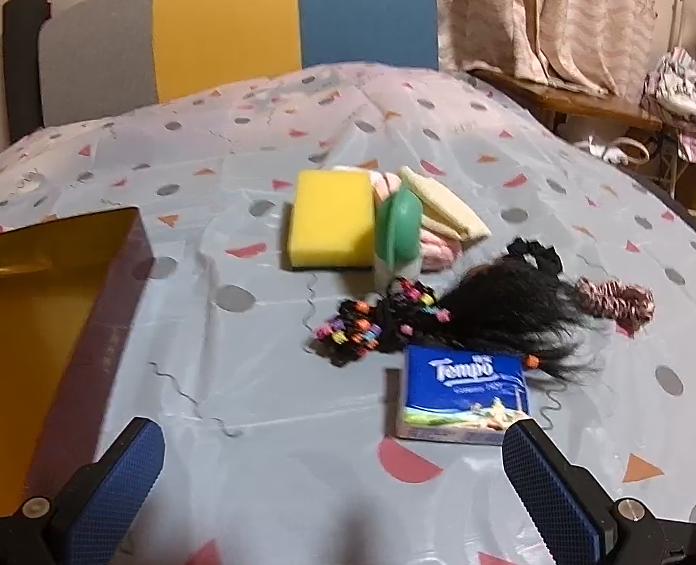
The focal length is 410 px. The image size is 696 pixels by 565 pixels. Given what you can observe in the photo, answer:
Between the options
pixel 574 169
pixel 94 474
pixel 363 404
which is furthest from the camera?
pixel 574 169

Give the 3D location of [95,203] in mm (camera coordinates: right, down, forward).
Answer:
(-320, -105, 440)

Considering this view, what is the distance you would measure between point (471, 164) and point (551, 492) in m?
0.490

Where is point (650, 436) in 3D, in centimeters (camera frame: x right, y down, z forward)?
(20.9, 10.1, 20.5)

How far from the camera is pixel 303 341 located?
0.273m

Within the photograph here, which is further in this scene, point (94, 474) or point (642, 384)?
point (642, 384)

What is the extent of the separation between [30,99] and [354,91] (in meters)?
1.001

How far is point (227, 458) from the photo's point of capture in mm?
199

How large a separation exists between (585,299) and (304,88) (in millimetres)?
698

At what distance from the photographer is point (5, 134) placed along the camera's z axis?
105.0 cm

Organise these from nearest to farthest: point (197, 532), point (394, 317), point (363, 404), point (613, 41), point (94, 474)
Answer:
point (94, 474) → point (197, 532) → point (363, 404) → point (394, 317) → point (613, 41)

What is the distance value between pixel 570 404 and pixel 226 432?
0.715 feet

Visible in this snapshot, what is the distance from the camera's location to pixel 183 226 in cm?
38.0

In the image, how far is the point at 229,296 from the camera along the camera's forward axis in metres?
0.295

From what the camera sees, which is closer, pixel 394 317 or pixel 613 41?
pixel 394 317

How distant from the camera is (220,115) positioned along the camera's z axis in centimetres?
72.1

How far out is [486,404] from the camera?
0.207m

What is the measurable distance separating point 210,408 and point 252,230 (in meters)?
0.203

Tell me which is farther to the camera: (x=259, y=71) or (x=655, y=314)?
(x=259, y=71)

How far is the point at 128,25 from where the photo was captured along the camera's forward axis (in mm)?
791

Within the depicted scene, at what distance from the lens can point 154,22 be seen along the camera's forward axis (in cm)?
80.3

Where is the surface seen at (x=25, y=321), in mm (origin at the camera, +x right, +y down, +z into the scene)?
(-285, 31, 275)

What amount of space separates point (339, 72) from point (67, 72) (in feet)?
2.481
